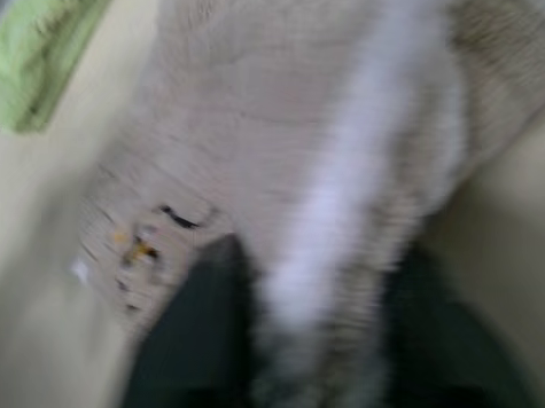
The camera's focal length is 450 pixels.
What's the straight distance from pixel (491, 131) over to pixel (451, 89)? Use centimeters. Approximately 1.6 cm.
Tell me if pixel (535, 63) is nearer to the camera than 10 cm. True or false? True.
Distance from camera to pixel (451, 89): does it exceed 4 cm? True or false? True.
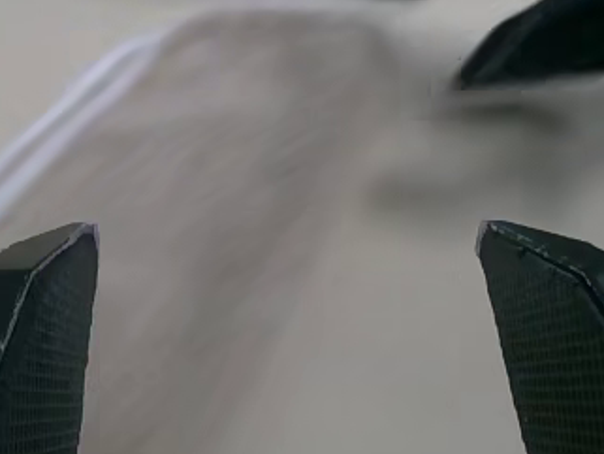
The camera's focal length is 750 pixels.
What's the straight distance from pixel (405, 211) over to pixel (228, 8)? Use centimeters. Approximately 15.8 cm.
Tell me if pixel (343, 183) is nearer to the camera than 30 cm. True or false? True.
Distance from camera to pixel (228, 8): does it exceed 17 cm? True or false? True.
